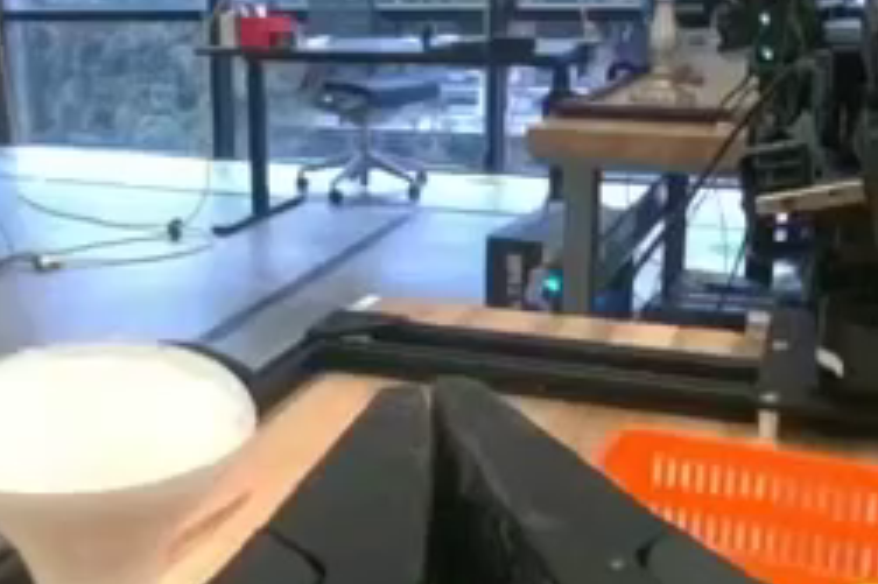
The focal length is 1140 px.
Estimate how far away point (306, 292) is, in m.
3.85
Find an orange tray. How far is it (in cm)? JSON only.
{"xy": [827, 522], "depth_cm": 53.0}
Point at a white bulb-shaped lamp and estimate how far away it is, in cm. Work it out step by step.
Pixel: (82, 438)
Edge pixels: (9, 537), (235, 378)
Size in pixels = sqrt((235 - 9)**2 + (537 - 378)**2) = 276 px
Actual size ~ 8.0 cm
Depth = focal length * actual size / size in pixels = 1140 * 8.0 / 276 = 33.0 cm
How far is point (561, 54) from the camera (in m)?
3.99
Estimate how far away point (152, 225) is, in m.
4.70
